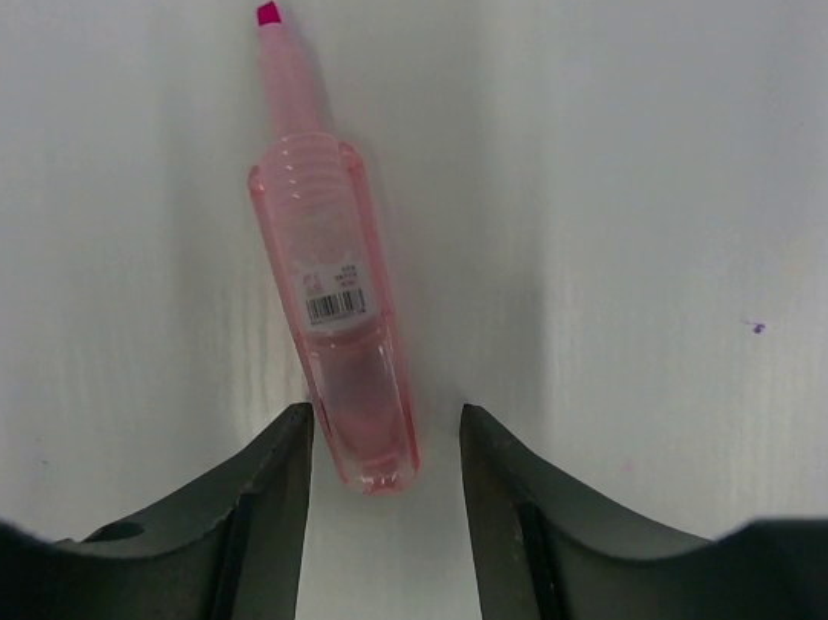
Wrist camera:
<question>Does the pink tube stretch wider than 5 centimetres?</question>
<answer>nope</answer>
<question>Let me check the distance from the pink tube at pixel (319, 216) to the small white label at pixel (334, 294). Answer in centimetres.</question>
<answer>1.8</answer>
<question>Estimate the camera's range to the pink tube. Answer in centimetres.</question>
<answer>13.2</answer>
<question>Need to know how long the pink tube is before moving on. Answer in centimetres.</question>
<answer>12.0</answer>
